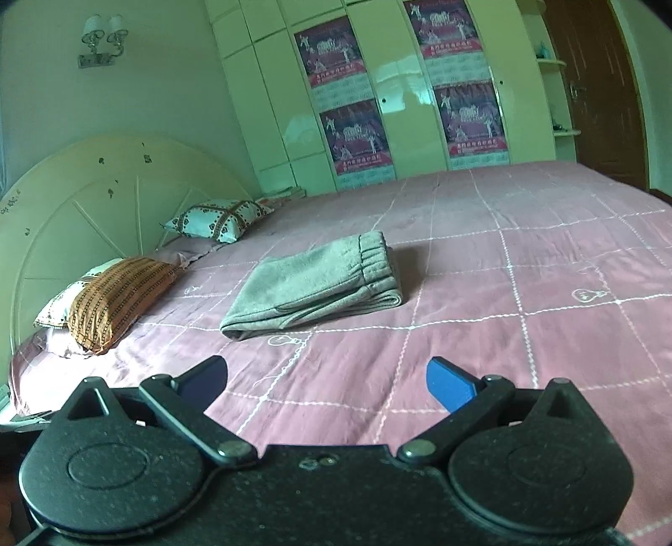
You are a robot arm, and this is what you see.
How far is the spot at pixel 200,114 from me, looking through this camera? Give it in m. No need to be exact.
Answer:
1.6
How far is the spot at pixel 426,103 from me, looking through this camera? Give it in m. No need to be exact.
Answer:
1.6
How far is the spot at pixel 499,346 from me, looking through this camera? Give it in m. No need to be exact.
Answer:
0.3
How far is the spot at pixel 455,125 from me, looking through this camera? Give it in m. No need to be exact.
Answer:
1.6
